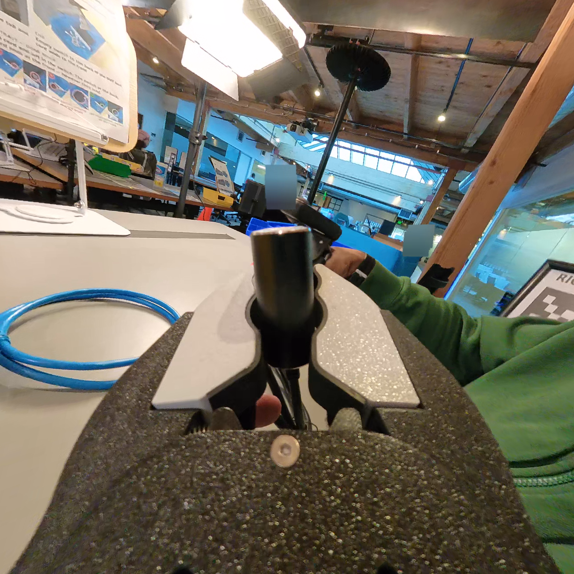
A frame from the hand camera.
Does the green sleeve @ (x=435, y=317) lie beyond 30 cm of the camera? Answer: yes
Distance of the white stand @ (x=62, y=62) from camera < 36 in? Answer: yes
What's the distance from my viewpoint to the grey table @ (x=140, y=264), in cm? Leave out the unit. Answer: 39.3
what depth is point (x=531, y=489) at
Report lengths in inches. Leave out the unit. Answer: 7.8
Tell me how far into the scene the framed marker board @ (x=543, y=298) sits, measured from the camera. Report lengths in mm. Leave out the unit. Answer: 606
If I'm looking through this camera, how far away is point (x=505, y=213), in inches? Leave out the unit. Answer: 190.2
